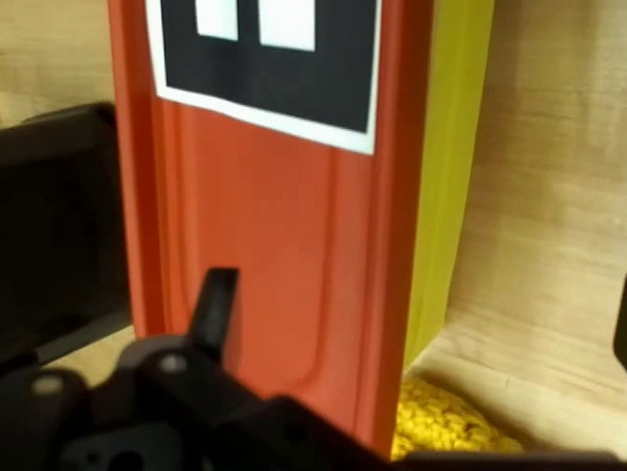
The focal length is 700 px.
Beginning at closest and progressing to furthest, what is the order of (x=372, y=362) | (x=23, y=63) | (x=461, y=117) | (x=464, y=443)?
(x=372, y=362) < (x=461, y=117) < (x=464, y=443) < (x=23, y=63)

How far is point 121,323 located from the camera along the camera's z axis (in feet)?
1.181

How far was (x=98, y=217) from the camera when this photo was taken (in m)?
0.343

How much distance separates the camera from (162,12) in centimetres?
22.0

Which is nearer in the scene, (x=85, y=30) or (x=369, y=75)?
(x=369, y=75)

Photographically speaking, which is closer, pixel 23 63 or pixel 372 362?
pixel 372 362

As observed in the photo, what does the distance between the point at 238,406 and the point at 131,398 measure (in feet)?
0.072

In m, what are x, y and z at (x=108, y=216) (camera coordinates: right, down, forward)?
(-0.102, -0.009, 0.348)

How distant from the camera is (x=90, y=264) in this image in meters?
0.339

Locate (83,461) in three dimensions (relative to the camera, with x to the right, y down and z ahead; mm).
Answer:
(-35, 34, 106)

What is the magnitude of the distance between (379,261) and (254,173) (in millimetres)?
52

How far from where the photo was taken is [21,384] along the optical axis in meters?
0.105

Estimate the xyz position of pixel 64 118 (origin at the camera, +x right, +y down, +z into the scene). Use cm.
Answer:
(-12.5, -5.9, 35.0)

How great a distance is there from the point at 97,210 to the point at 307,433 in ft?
0.904

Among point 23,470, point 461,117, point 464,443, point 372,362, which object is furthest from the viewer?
point 464,443

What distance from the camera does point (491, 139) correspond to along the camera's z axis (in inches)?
9.41

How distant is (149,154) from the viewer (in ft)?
0.800

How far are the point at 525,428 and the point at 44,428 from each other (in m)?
0.214

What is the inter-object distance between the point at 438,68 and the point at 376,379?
0.296ft

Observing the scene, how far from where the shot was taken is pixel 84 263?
33.6 cm

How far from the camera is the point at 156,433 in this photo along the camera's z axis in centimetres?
11.1

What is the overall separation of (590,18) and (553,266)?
81mm
